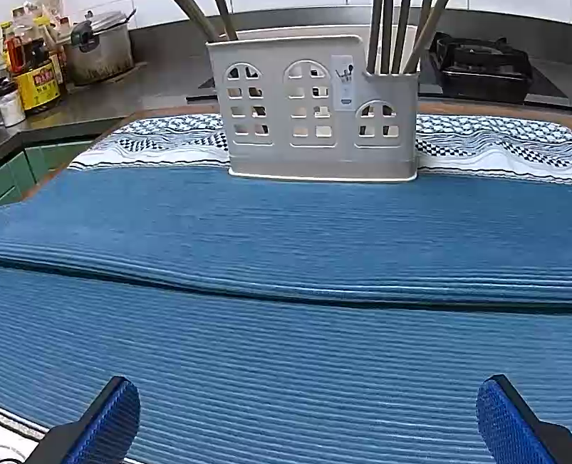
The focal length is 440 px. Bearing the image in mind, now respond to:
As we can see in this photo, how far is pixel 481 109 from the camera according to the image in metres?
0.618

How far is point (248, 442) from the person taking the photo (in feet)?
0.696

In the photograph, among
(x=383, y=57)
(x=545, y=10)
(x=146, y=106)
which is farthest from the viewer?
(x=545, y=10)

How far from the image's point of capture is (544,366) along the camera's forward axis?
0.222 m

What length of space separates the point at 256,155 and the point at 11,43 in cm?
93.2

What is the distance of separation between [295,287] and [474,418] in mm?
146

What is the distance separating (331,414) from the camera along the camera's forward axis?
8.72 inches

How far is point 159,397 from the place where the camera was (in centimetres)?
24.2

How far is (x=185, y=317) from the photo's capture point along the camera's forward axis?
0.298m

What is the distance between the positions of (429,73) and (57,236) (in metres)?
0.768

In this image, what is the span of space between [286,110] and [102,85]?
90.2 cm

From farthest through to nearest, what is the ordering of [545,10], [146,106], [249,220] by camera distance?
1. [545,10]
2. [146,106]
3. [249,220]

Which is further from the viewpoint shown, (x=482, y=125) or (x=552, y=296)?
(x=482, y=125)

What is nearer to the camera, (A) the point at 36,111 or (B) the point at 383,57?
(B) the point at 383,57

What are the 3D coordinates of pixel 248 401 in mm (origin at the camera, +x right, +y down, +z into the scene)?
(-22, 95, 235)

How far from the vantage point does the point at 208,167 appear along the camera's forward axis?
484mm

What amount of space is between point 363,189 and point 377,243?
0.086 metres

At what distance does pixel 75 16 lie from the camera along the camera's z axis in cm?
122.8

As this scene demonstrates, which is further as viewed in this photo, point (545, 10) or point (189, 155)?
point (545, 10)

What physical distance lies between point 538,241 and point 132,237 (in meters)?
0.343

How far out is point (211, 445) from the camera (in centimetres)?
21.2

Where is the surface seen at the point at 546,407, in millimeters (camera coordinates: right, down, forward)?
(146, 97, 200)

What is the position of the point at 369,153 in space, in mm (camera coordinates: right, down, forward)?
(77, -74, 399)
